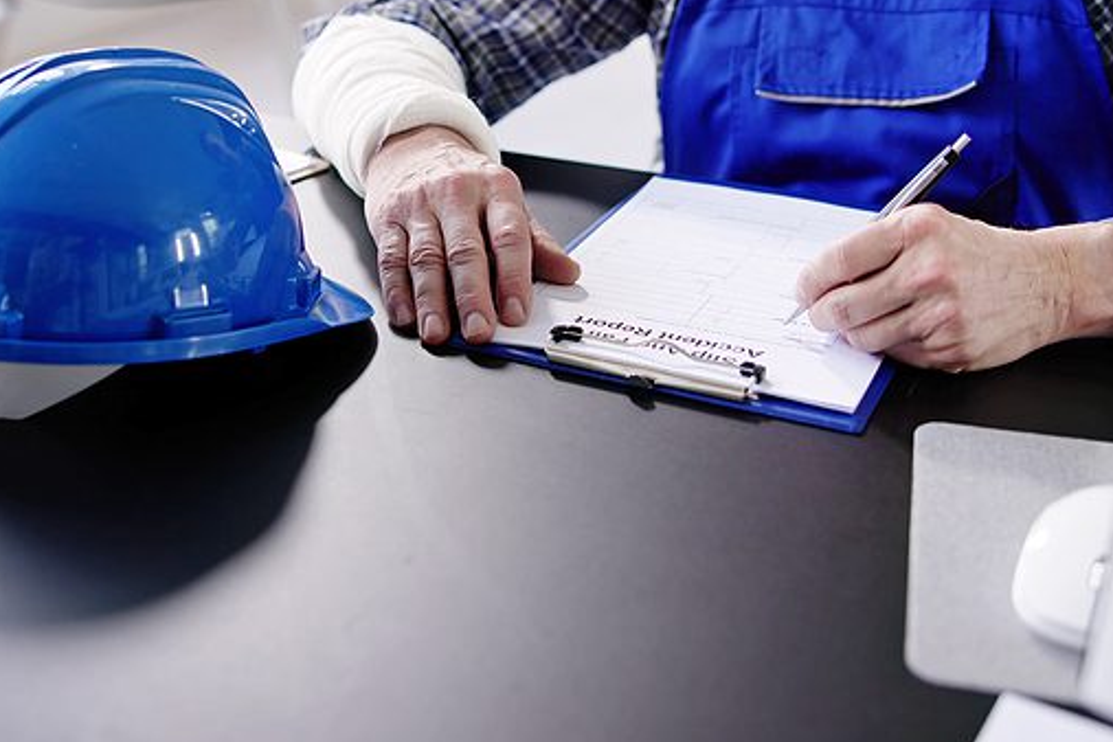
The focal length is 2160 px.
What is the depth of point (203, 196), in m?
1.068
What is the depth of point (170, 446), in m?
1.059
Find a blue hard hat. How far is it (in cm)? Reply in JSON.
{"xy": [97, 225], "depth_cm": 104.2}
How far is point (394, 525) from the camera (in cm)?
99.6
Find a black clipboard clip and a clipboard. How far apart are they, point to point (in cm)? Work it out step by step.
Black clipboard clip: at (650, 374), depth ≈ 111.8 cm
Clipboard: at (701, 308), depth ≈ 120.2 cm
Difference in the image plane ≈ 4.6 cm
Depth difference = 120.2 − 111.8 = 8.4 cm
Total distance = √(difference in the image plane² + depth difference²) = √(4.6² + 8.4²) = 9.6 cm
